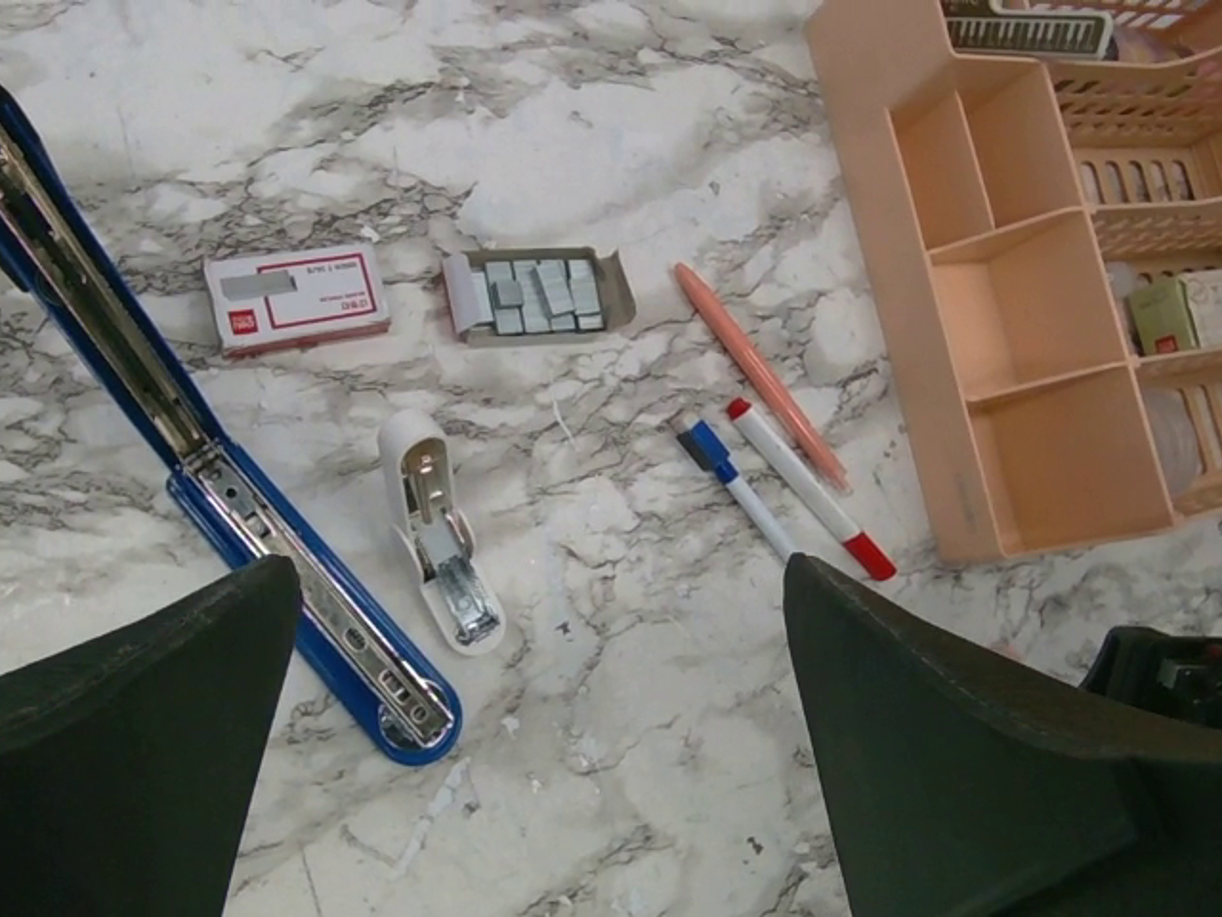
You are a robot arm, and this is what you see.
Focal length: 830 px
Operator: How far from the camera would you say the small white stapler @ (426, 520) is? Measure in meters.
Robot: The small white stapler @ (426, 520) sits about 0.328 meters away.
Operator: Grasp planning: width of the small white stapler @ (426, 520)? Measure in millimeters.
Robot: I'd estimate 28 millimeters.
